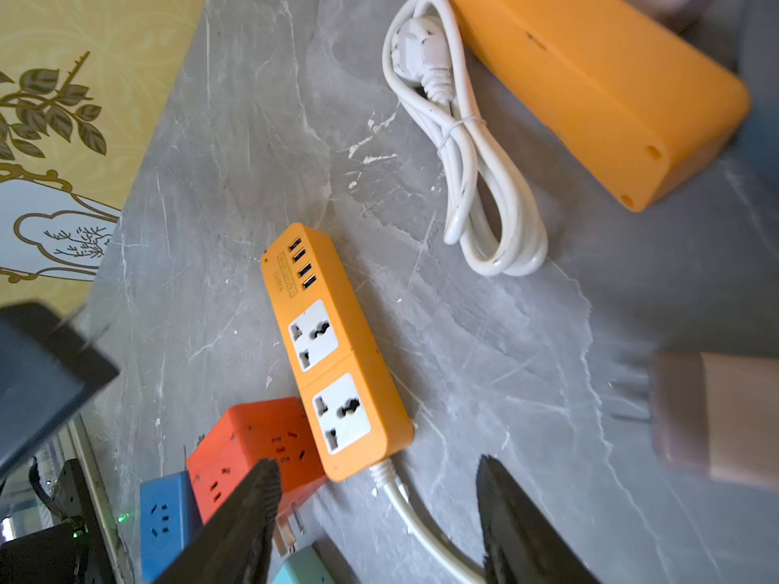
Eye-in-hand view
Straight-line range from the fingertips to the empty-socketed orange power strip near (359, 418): 10 cm.
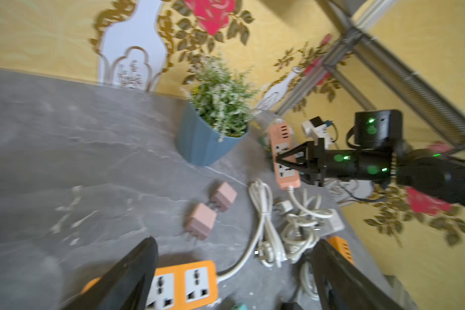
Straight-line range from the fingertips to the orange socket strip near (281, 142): 33 cm.
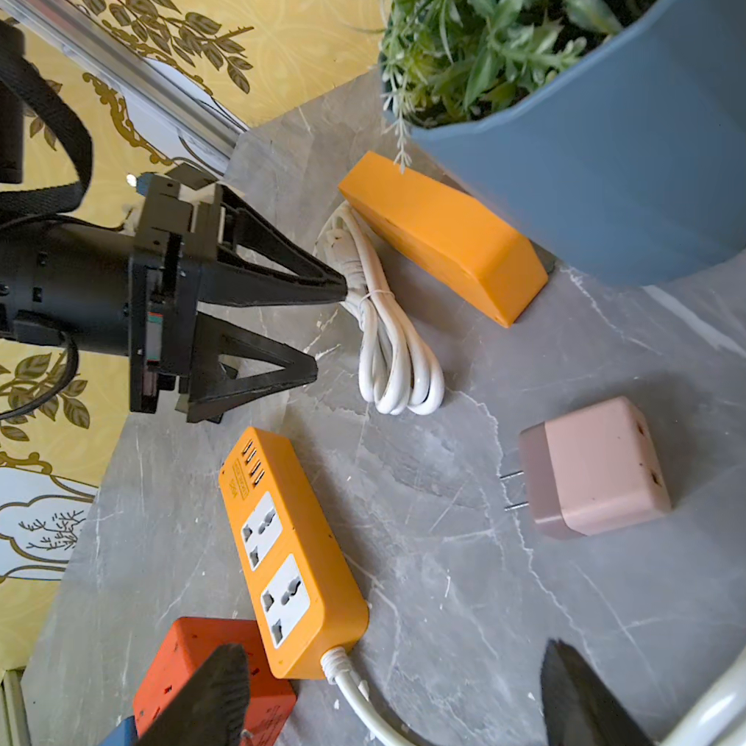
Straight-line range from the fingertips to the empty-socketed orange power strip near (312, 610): 17 cm.
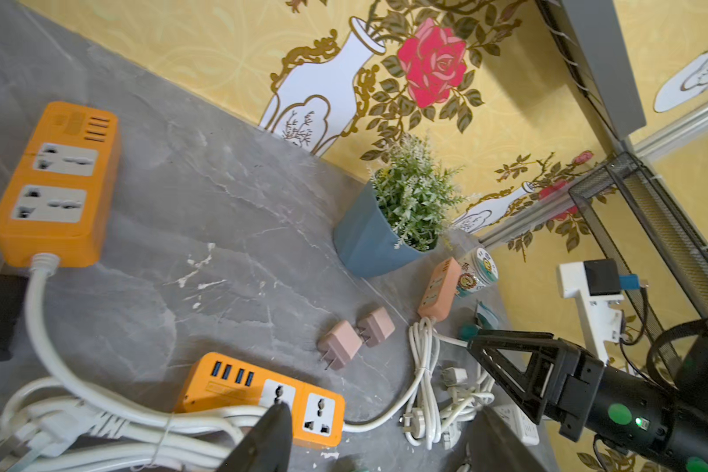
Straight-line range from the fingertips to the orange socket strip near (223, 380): 22 cm.
